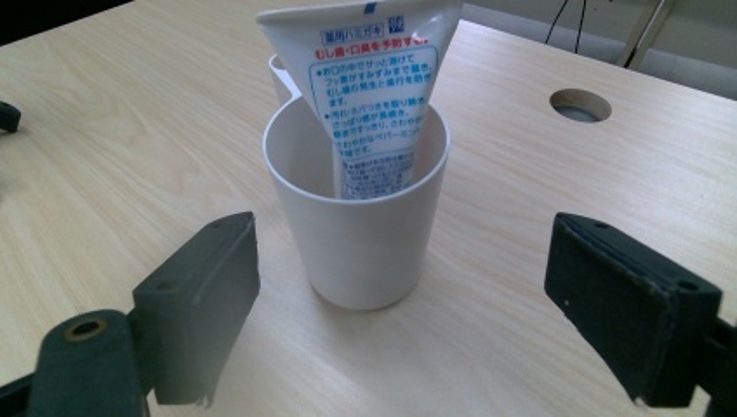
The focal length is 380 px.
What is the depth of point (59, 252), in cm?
24.1
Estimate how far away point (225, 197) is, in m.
0.267
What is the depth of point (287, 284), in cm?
22.0
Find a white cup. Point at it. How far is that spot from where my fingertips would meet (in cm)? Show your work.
Where the fingertips would meet: pixel (397, 230), depth ≈ 11.2 cm
White cup: pixel (360, 219), depth ≈ 13.6 cm
Forward = object depth − fingertip depth = 13.6 − 11.2 = 2.4 cm
Right of the fingertips ≈ -1.1 cm
Down from the fingertips ≈ -0.2 cm
Distance = √(forward² + right² + down²) = √(2.4² + (-1.1)² + (-0.2)²) = 2.6 cm
